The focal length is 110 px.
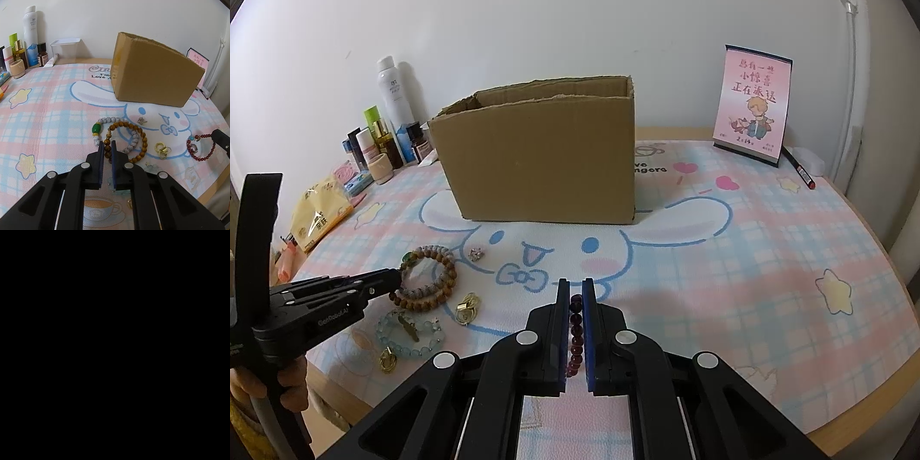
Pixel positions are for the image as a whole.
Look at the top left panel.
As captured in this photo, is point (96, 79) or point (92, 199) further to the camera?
point (96, 79)

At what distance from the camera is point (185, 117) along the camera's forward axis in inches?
8.66

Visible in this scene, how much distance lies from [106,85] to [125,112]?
0.084 metres

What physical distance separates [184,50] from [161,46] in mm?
438

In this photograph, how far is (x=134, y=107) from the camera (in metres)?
0.203

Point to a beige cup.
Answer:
(17, 69)

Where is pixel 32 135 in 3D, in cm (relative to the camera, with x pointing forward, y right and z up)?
(12.3, -12.1, -2.9)

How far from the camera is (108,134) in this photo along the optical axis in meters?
0.143

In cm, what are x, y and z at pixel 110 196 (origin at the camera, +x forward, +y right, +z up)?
(9.7, -0.3, -9.0)

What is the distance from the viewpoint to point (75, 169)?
0.070 metres

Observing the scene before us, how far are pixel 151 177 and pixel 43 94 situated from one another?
226 millimetres

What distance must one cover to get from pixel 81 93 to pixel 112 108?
0.226ft

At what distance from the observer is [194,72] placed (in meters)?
0.160

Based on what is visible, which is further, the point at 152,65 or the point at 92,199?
the point at 152,65

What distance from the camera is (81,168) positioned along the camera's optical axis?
7.2cm

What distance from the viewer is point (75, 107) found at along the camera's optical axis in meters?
0.175

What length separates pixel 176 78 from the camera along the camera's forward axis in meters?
0.170

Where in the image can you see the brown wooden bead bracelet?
[143, 139]

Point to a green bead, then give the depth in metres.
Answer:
(96, 128), 0.149 metres

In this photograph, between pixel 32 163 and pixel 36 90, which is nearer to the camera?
pixel 32 163

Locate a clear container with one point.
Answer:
(64,48)
